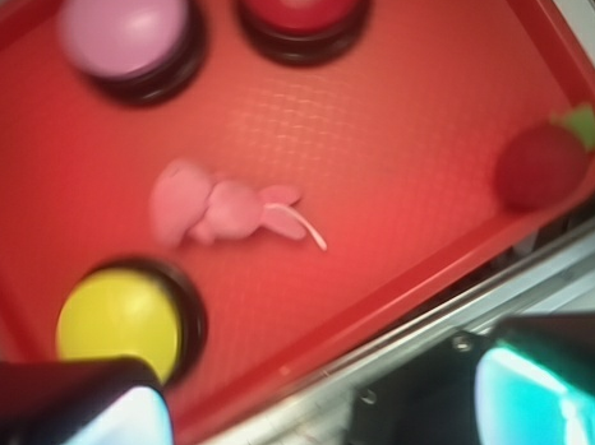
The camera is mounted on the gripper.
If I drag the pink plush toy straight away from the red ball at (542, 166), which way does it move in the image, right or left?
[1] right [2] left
2
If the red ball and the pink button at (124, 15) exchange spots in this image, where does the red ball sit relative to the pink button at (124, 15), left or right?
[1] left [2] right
1
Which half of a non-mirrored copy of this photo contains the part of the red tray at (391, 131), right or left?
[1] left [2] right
2
